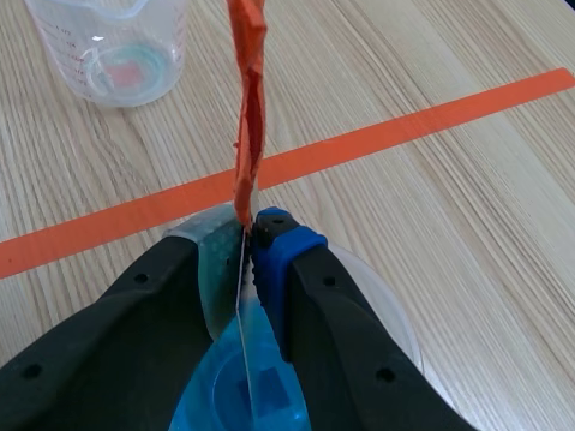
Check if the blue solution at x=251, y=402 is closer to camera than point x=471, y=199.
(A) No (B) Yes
(B) Yes
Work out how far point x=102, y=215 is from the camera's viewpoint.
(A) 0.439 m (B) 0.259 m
(B) 0.259 m
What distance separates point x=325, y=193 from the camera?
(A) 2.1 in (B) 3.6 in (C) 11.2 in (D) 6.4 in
(C) 11.2 in
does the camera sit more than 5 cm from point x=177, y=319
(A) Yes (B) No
(A) Yes
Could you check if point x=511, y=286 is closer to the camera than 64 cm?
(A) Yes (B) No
(A) Yes
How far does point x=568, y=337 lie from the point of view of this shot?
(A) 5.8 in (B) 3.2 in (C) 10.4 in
(C) 10.4 in
